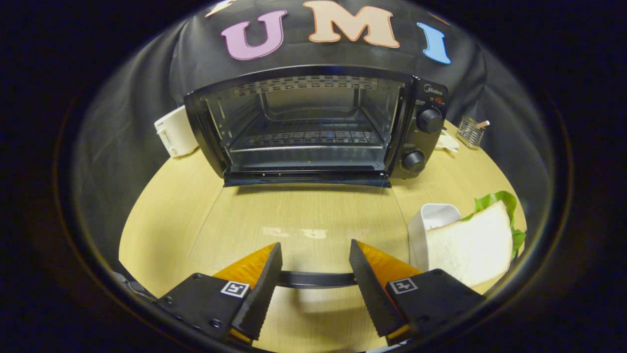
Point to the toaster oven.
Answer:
(313,126)

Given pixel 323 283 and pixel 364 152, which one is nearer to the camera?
pixel 323 283

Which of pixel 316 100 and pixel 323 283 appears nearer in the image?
pixel 323 283

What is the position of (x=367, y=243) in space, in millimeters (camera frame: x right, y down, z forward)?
(67, 95, 178)

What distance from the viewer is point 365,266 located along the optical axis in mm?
93

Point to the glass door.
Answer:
[299,221]

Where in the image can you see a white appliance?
[176, 130]

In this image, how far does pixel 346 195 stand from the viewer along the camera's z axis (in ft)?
0.793

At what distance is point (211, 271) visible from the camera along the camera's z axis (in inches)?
5.68

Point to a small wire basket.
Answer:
[470, 131]

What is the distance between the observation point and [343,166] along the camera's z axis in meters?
0.246

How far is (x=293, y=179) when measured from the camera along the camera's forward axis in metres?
0.244

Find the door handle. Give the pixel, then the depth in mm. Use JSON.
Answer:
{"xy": [316, 279], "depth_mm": 138}

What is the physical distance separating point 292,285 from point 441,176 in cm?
35.7

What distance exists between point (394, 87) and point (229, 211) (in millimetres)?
298

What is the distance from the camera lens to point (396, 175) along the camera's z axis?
0.229 meters

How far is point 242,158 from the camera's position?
9.84 inches

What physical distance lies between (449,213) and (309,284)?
0.204 m

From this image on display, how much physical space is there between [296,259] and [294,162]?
0.164 meters

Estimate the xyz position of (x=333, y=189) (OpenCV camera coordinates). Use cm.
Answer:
(3.1, 2.4, 25.2)

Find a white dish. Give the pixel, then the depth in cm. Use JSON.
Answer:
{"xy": [432, 218], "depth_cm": 18.2}

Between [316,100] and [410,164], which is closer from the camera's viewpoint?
[410,164]

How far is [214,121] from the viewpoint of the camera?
18.7 cm
